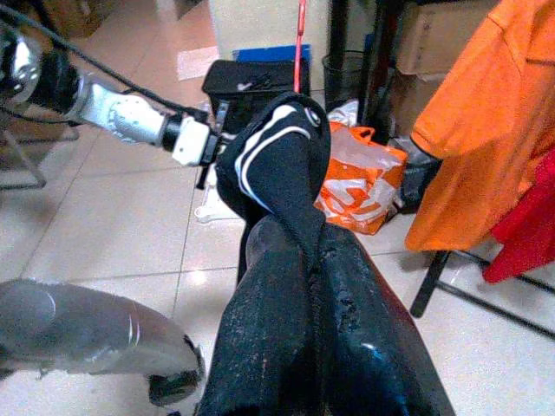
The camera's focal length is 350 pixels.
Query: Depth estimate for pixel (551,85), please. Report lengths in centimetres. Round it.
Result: It's roughly 58 centimetres from the lens.
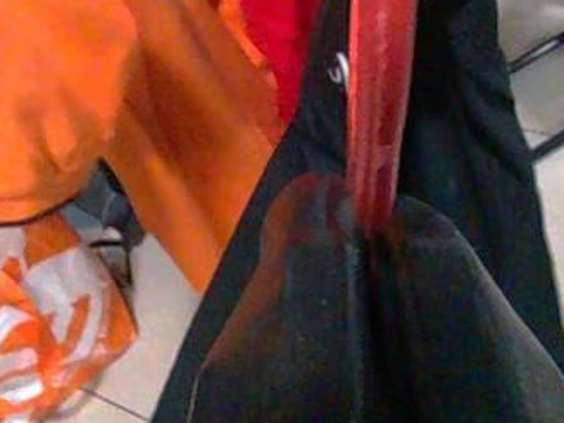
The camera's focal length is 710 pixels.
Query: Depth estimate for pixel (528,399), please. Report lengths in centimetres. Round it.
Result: It's roughly 6 centimetres from the lens.
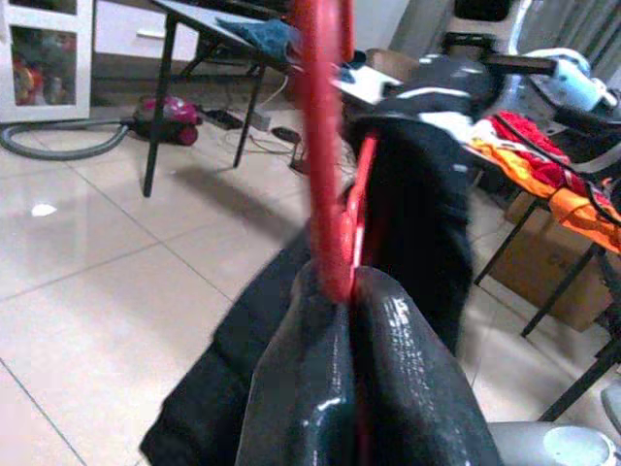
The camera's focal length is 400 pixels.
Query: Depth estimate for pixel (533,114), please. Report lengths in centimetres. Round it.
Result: It's roughly 35 centimetres from the lens.
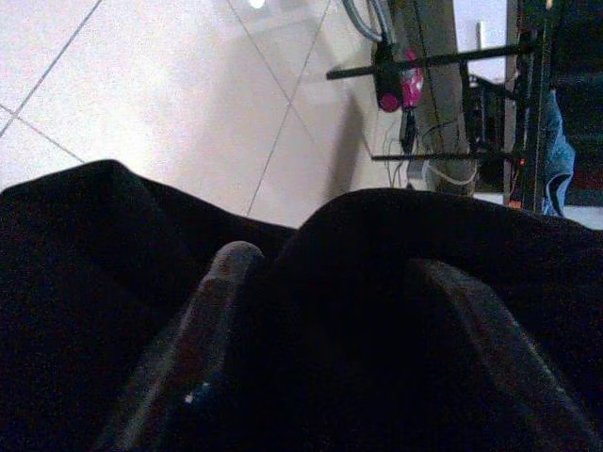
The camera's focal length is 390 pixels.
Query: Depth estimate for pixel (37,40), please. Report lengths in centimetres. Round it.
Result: It's roughly 55 centimetres from the lens.
